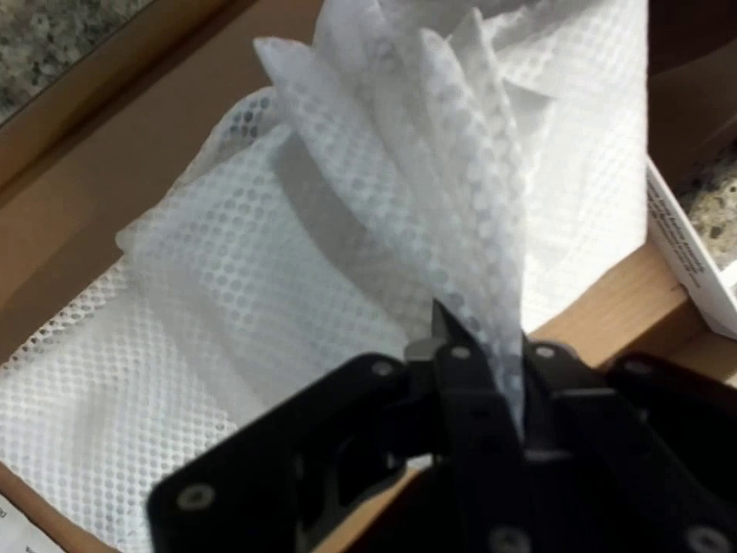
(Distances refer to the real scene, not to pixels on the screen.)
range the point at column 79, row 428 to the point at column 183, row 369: 2.4 inches
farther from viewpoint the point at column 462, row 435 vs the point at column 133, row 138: the point at column 133, row 138
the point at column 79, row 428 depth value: 11.2 inches
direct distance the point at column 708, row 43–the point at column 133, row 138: 12.7 inches
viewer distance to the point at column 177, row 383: 11.2 inches
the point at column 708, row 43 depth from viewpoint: 12.5 inches
